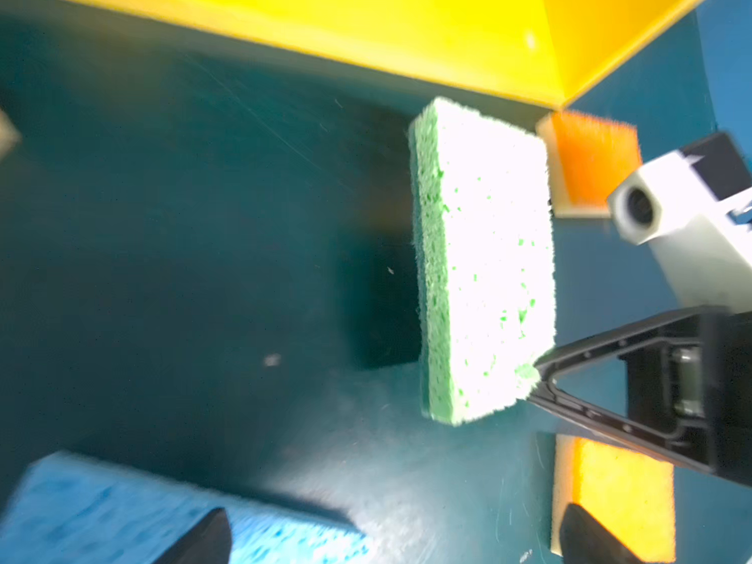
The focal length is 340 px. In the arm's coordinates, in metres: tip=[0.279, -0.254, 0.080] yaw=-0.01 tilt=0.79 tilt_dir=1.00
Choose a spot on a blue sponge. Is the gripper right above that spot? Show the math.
Blue sponge: at (94, 518)
Where the gripper would land: (317, 464)
Error right in the picture ≈ -0.077 m
Error up in the picture ≈ -0.006 m
Picture right, in the arm's axes = (cos(yaw), sin(yaw)) = (cos(-0.01), sin(-0.01)) = (1.000, -0.010)
Picture up, in the arm's axes = (-sin(yaw), cos(yaw)) = (0.010, 1.000)
Move = error right · picture right + error up · picture up = -0.077 · (1.000, -0.010) + (-0.006) · (0.010, 1.000) = (-0.077, -0.005) m
New position = tip + move = (0.279, -0.254) + (-0.077, -0.005) = (0.202, -0.259) m
Length of the move = √((-0.077)² + (-0.005)²) = 0.077 m
Lined up (within 0.02 m)? 0.077 ≥ 0.02, so no
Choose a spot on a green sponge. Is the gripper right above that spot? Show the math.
Green sponge: at (484, 240)
Where the gripper would land: (317, 464)
Error right in the picture ≈ 0.048 m
Error up in the picture ≈ 0.088 m
Picture right, in the arm's axes = (cos(yaw), sin(yaw)) = (cos(-0.01), sin(-0.01)) = (1.000, -0.010)
Picture up, in the arm's axes = (-sin(yaw), cos(yaw)) = (0.010, 1.000)
Move = error right · picture right + error up · picture up = 0.048 · (1.000, -0.010) + 0.088 · (0.010, 1.000) = (0.049, 0.088) m
New position = tip + move = (0.279, -0.254) + (0.049, 0.088) = (0.328, -0.166) m
Length of the move = √(0.049² + 0.088²) = 0.101 m
Lined up (within 0.02 m)? 0.101 ≥ 0.02, so no
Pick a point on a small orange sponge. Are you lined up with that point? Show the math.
Small orange sponge: at (591, 146)
Where the gripper would land: (317, 464)
Error right in the picture ≈ 0.206 m
Error up in the picture ≈ 0.208 m
Picture right, in the arm's axes = (cos(yaw), sin(yaw)) = (cos(-0.01), sin(-0.01)) = (1.000, -0.010)
Picture up, in the arm's axes = (-sin(yaw), cos(yaw)) = (0.010, 1.000)
Move = error right · picture right + error up · picture up = 0.206 · (1.000, -0.010) + 0.208 · (0.010, 1.000) = (0.208, 0.206) m
New position = tip + move = (0.279, -0.254) + (0.208, 0.206) = (0.487, -0.048) m
Length of the move = √(0.208² + 0.206²) = 0.293 m
Lined up (within 0.02 m)? 0.293 ≥ 0.02, so no
